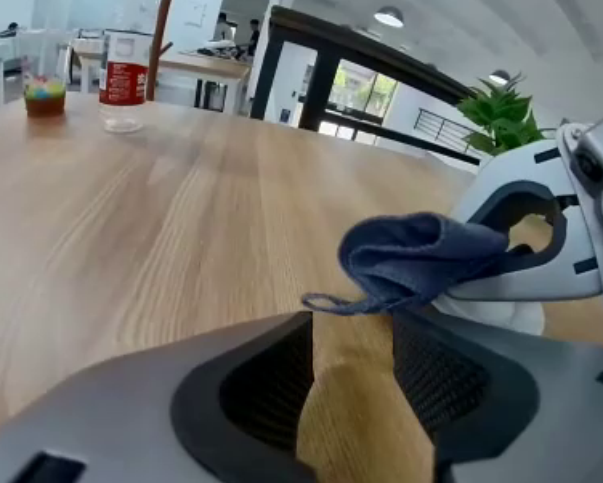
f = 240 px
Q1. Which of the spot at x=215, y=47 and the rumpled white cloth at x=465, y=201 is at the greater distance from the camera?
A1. not in this picture

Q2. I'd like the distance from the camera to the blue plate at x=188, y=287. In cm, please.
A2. no blue plate in view

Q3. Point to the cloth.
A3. x=417, y=247

